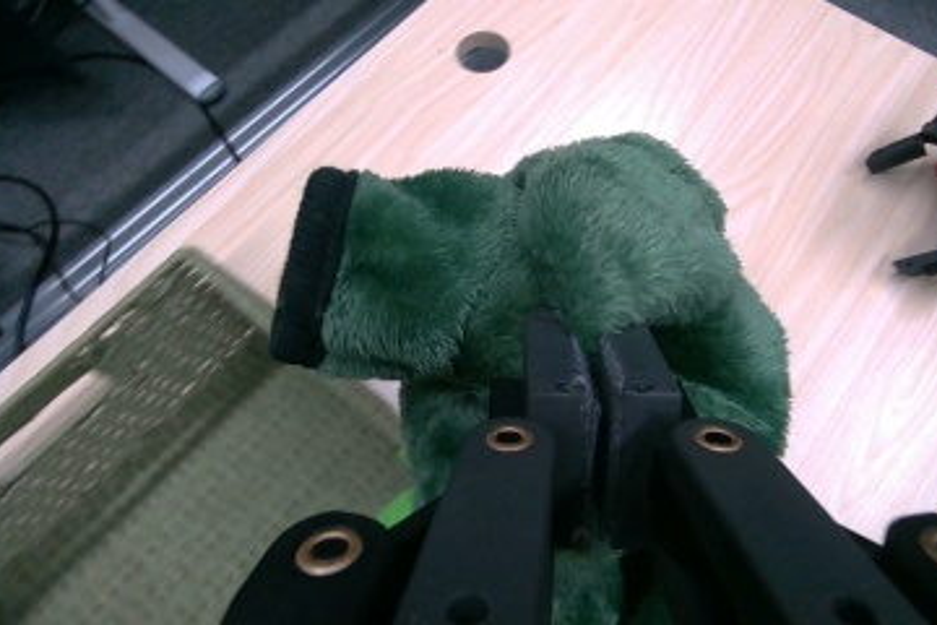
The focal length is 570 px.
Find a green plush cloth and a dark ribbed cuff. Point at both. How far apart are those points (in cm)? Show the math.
Green plush cloth: at (433, 253), depth ≈ 11.8 cm
Dark ribbed cuff: at (311, 266), depth ≈ 11.3 cm
Offset across the image ≈ 2.4 cm
Depth offset = 11.8 - 11.3 = 0.5 cm
Distance = √(offset across the image² + depth offset²) = √(2.4² + 0.5²) = 2.5 cm
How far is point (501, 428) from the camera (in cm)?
7.5
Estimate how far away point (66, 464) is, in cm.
35.6
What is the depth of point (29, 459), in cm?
33.3
